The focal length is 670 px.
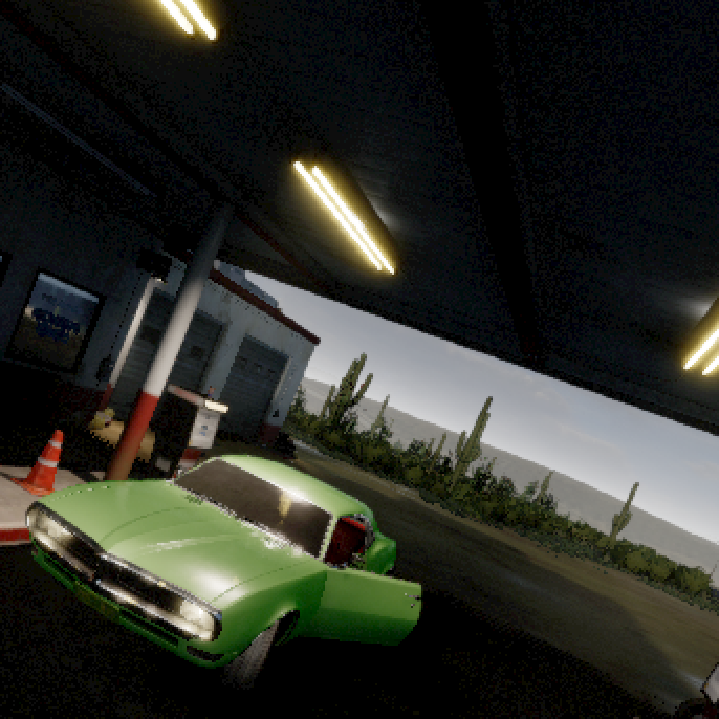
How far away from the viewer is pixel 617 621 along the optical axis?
17.8m

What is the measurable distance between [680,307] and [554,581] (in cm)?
1694

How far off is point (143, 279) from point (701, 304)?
10.1 meters

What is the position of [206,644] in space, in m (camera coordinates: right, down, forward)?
(-1.03, 1.92, 4.20)

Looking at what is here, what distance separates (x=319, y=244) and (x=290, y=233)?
1.51 feet

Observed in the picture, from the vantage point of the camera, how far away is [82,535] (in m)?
4.43

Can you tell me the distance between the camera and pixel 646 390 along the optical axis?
1017 centimetres

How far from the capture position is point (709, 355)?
695 centimetres

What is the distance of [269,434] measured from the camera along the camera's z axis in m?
23.0

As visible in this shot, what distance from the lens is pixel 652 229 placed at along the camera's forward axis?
4998 mm

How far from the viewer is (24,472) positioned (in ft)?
24.3

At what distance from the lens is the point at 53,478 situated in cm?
701

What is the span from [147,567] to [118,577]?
0.30 metres

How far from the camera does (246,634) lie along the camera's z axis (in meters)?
4.42

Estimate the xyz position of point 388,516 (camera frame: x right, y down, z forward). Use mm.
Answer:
(802, 4830, 19769)

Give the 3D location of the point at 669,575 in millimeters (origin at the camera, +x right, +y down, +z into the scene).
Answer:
(19494, 14084, 43340)
